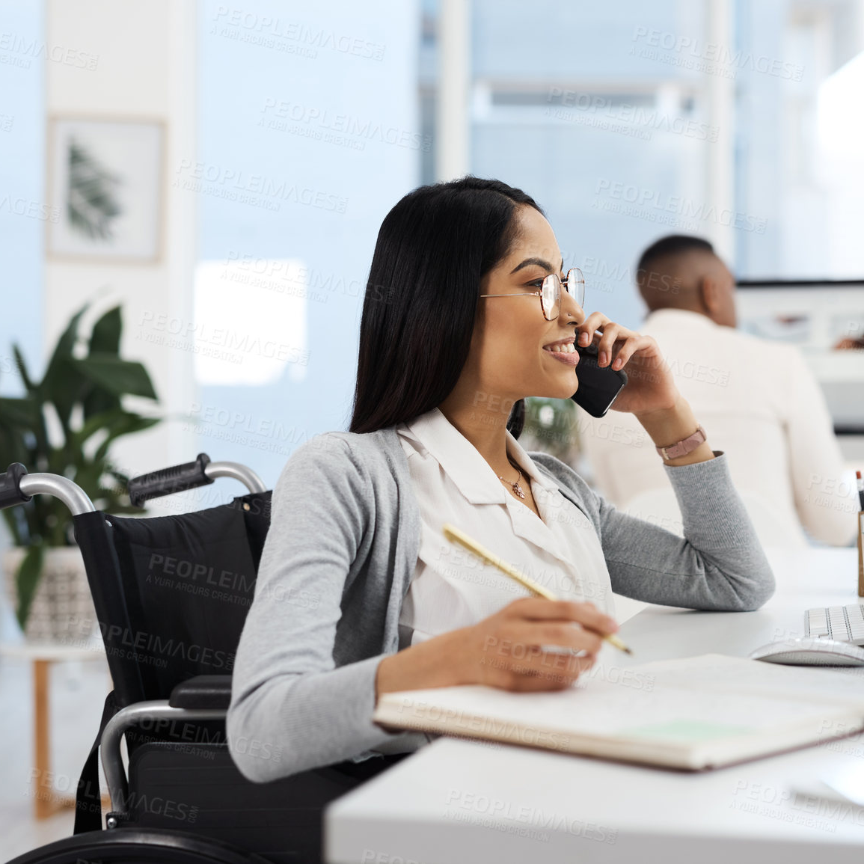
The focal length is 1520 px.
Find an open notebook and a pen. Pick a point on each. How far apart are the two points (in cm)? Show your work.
Open notebook: at (678, 711), depth ≈ 97.2 cm
Pen: at (515, 574), depth ≈ 106.7 cm
Gap in the image plane ≈ 13.3 cm
Depth gap = 106.7 − 97.2 = 9.5 cm
Distance = √(gap in the image plane² + depth gap²) = √(13.3² + 9.5²) = 16.3 cm
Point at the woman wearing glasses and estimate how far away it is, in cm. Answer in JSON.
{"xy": [470, 478], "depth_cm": 141.5}
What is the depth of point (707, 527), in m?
1.606
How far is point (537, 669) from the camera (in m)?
1.008
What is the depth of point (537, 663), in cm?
100.8
